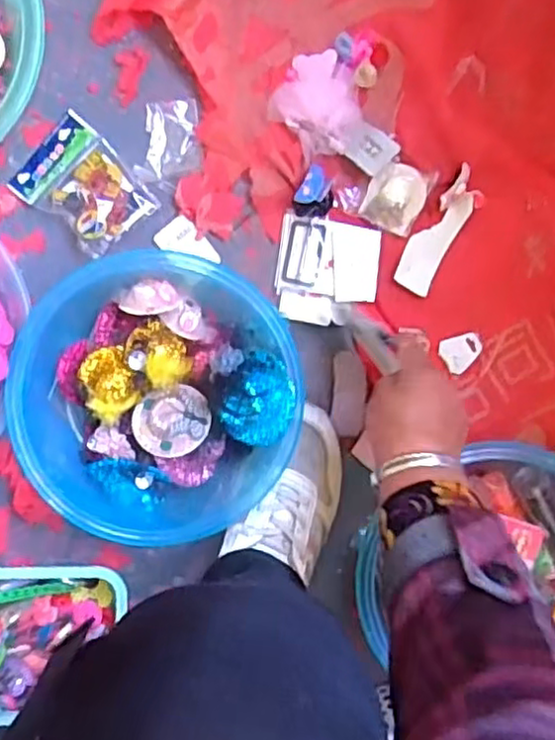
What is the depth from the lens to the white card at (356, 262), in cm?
60.4
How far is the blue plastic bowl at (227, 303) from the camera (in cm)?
55.7
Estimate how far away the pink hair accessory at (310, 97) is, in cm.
57.8
